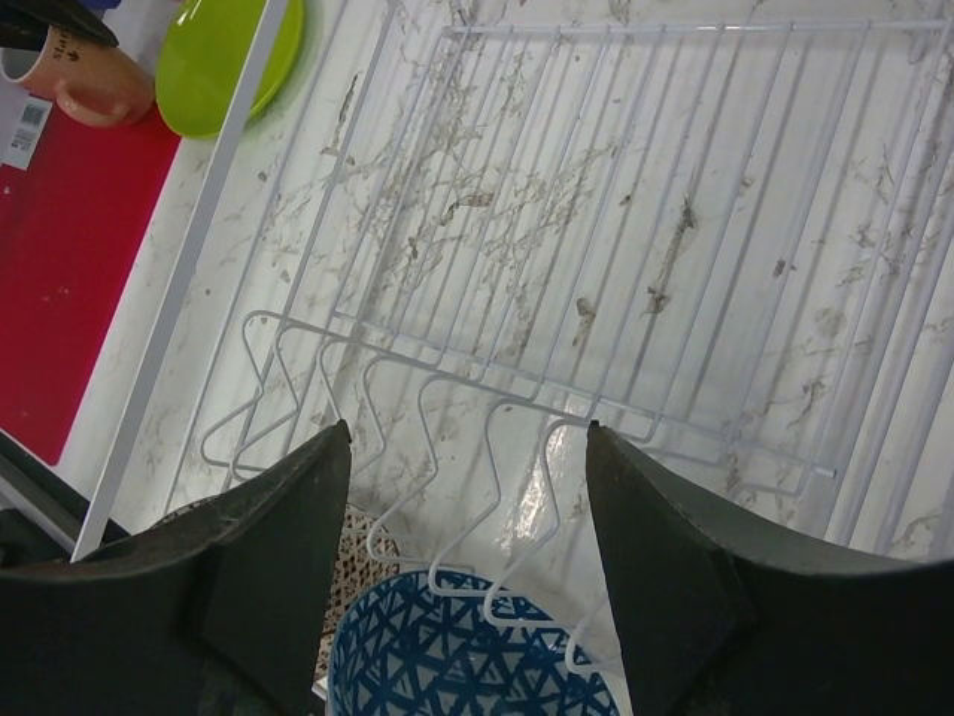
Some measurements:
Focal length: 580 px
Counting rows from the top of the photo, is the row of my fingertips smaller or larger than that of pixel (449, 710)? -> smaller
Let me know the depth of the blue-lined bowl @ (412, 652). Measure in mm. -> 254 millimeters
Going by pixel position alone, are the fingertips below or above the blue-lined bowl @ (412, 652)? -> above
